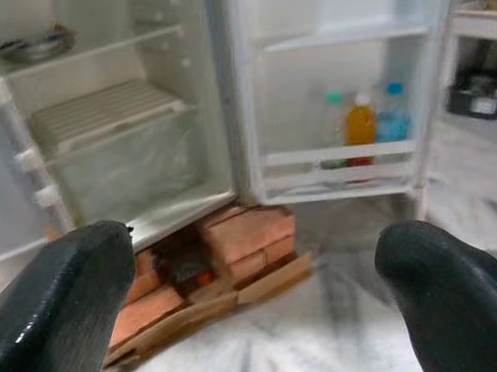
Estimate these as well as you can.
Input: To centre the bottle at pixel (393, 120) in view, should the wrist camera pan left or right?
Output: right
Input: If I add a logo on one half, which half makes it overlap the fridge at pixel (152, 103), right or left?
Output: left
